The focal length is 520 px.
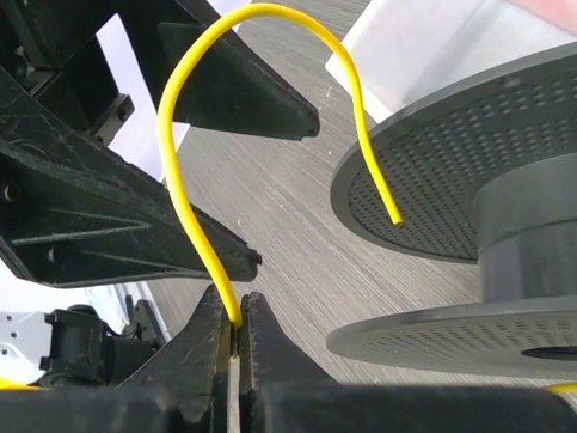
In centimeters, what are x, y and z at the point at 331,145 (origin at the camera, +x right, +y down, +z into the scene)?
(3.9, -6.5, 48.7)

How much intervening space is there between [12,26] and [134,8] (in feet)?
0.151

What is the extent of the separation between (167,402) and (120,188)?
0.115 meters

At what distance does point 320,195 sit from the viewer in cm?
48.0

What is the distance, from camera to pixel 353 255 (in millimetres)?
431

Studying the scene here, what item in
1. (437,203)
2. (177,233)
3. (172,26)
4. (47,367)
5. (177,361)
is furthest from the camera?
(47,367)

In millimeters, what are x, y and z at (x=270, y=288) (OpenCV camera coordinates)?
(-18, 70, 497)

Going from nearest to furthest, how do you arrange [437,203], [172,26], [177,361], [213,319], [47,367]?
[177,361]
[213,319]
[172,26]
[437,203]
[47,367]

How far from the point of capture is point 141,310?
2.172 ft

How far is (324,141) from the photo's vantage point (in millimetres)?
496

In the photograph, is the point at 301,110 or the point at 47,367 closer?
the point at 301,110

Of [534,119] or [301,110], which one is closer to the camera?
[534,119]

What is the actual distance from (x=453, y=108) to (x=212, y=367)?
11.6 cm

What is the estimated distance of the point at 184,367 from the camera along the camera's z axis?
85 mm

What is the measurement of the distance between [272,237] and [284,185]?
2.11 inches

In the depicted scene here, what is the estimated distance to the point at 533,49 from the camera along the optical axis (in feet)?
1.181

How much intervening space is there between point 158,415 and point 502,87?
0.474 feet

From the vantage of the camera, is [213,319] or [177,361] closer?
[177,361]

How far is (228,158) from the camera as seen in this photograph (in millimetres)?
622

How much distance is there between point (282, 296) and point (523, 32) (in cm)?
28.3

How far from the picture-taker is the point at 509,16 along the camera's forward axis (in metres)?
0.380

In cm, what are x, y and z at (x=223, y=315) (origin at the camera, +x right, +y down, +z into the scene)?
(-1.5, 2.2, 11.6)

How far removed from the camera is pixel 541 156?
7.28 inches
